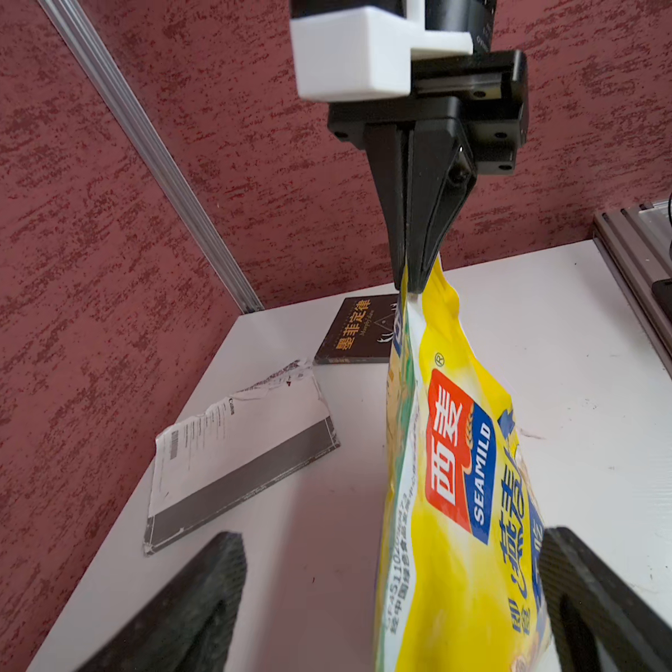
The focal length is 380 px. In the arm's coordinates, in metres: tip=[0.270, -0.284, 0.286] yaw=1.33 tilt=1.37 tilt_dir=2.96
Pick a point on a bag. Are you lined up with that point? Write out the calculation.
Bag: at (461, 600)
Where the gripper would land if it went straight down: (464, 652)
Gap right in the picture ≈ 0.002 m
Gap up in the picture ≈ 0.016 m
Picture right, in the arm's axes = (cos(yaw), sin(yaw)) = (cos(1.33), sin(1.33)) = (0.238, 0.971)
Picture up, in the arm's axes = (-sin(yaw), cos(yaw)) = (-0.971, 0.238)
Move = gap right × picture right + gap up × picture up = 0.002 × (0.238, 0.971) + 0.016 × (-0.971, 0.238) = (-0.015, 0.006) m
Target = tip + move = (0.270, -0.284) + (-0.015, 0.006) = (0.255, -0.278) m
Distance to move = √((-0.015)² + 0.006²) = 0.016 m
Lined up (within 0.02 m)? 0.016 < 0.02, so yes
